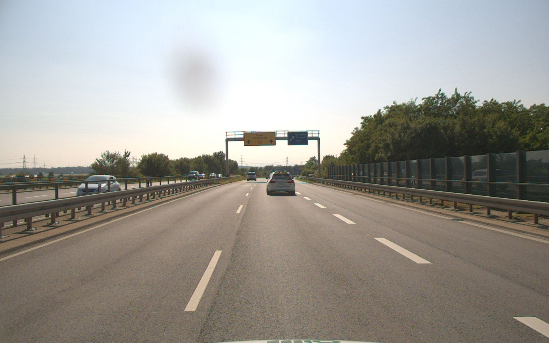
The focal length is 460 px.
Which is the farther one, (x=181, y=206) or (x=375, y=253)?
(x=181, y=206)

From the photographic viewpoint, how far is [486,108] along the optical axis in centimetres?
6658

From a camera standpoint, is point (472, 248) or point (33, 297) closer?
point (33, 297)

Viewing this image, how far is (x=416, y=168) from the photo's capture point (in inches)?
1003

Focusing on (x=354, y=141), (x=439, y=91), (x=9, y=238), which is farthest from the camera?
(x=354, y=141)

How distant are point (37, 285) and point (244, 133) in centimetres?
7015

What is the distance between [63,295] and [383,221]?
10.8 m

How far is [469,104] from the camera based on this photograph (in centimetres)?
6797

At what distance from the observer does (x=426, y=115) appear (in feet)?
230

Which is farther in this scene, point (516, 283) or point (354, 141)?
point (354, 141)

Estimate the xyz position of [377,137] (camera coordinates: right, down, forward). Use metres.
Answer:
(13.74, -4.09, 64.43)

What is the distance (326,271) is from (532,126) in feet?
226

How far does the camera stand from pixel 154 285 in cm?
629

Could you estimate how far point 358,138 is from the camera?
256 feet

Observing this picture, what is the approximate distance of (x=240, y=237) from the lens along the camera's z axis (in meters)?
11.0

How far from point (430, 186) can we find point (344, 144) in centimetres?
5540

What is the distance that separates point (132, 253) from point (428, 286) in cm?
535

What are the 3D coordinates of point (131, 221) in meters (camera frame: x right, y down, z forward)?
(-4.51, 1.55, 14.15)

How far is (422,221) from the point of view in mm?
14774

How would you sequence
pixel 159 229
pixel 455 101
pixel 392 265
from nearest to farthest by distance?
pixel 392 265 → pixel 159 229 → pixel 455 101

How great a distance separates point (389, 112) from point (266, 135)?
2188 cm

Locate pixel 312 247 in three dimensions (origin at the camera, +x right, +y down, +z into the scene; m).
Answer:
(0.70, 1.55, 9.54)

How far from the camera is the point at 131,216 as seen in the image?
52.0ft
